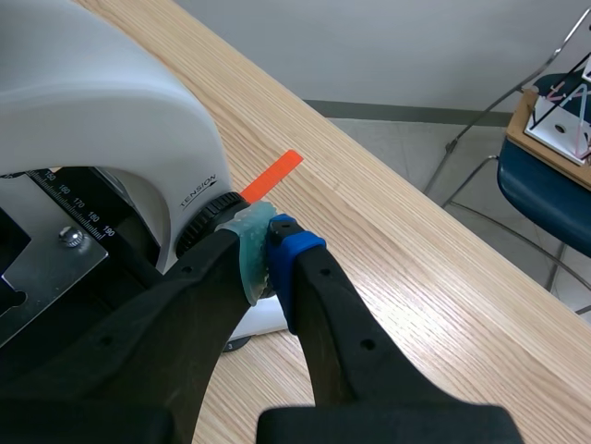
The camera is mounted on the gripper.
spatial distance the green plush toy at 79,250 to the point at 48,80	Not in view.
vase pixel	Not in frame.
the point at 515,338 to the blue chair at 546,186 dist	63.8 cm.
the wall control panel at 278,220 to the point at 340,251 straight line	Wall control panel not found.
